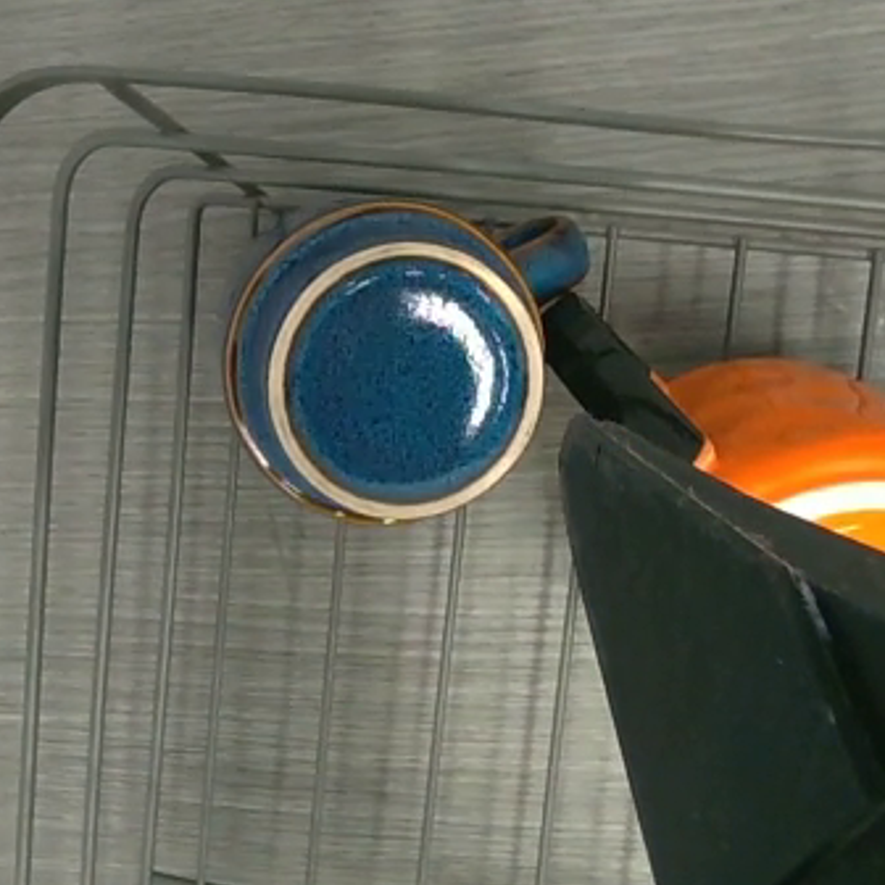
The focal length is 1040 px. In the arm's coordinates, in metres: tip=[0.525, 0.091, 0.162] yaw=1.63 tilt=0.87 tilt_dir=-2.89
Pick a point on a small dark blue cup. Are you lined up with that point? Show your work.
Small dark blue cup: at (383, 362)
Going straight down, the gripper lands at: (310, 408)
Gap right in the picture ≈ 0.013 m
Gap up in the picture ≈ 0.008 m
Picture right, in the arm's axes = (cos(yaw), sin(yaw)) = (cos(1.63), sin(1.63)) = (-0.059, 0.998)
Picture up, in the arm's axes = (-sin(yaw), cos(yaw)) = (-0.998, -0.059)
Move = gap right × picture right + gap up × picture up = 0.013 × (-0.059, 0.998) + 0.008 × (-0.998, -0.059) = (-0.009, 0.013) m
Target = tip + move = (0.525, 0.091) + (-0.009, 0.013) = (0.516, 0.104) m
Distance to move = √((-0.009)² + 0.013²) = 0.016 m
Lined up (within 0.02 m)? 0.016 < 0.02, so yes
